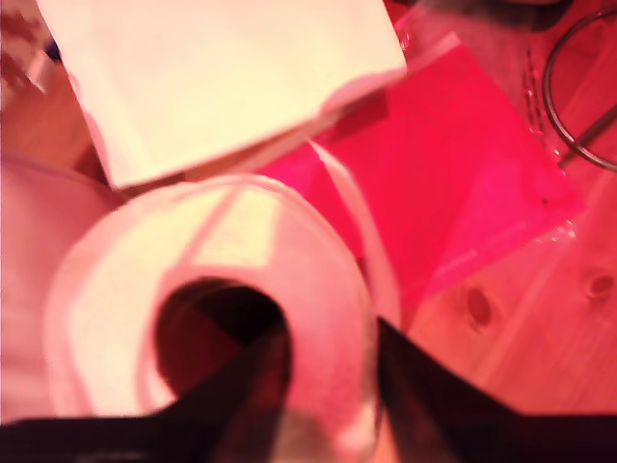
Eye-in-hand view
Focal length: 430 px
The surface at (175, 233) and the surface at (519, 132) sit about 0.285 meters from each other.
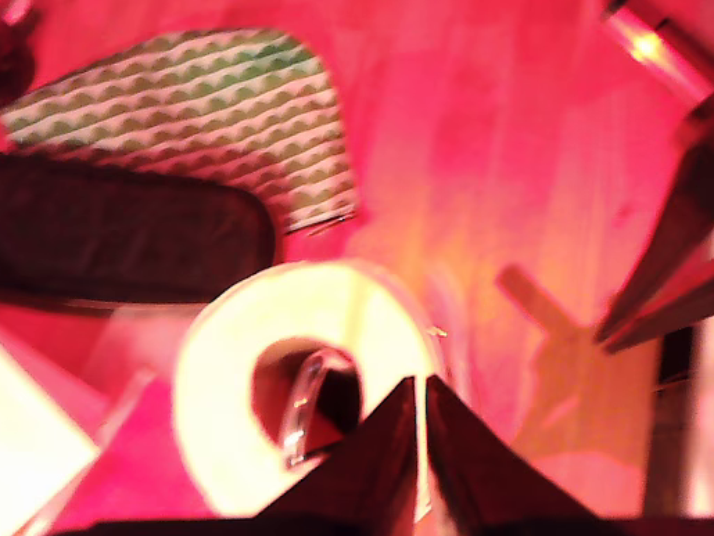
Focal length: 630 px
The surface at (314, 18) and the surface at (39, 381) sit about 0.326 meters from each other.
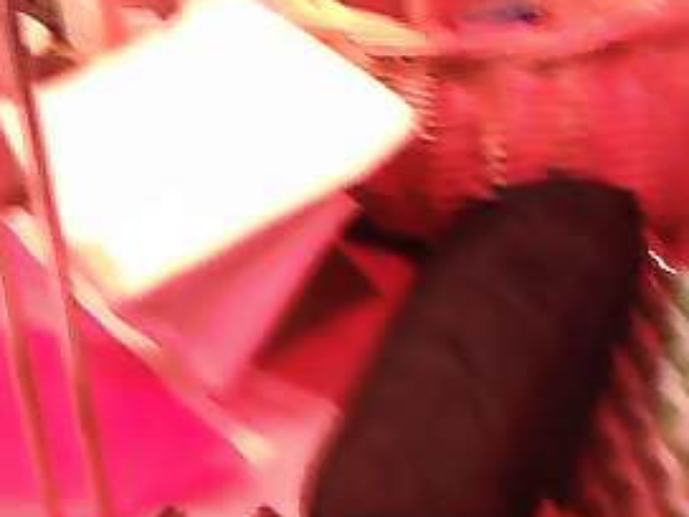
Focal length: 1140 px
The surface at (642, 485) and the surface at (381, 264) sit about 0.203 meters from each other.
